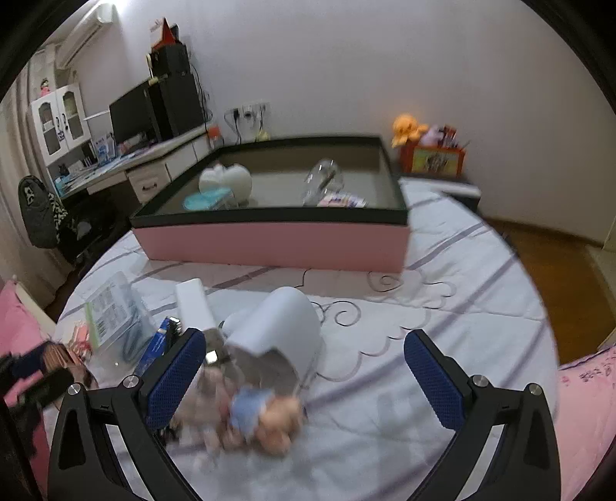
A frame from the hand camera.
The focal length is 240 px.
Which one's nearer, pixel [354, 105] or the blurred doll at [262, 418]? The blurred doll at [262, 418].
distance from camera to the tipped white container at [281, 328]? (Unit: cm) 11.3 cm.
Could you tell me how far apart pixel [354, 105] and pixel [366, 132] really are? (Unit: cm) 16.8 cm.
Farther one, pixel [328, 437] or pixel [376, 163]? Pixel [376, 163].
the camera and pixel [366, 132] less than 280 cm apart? Yes.
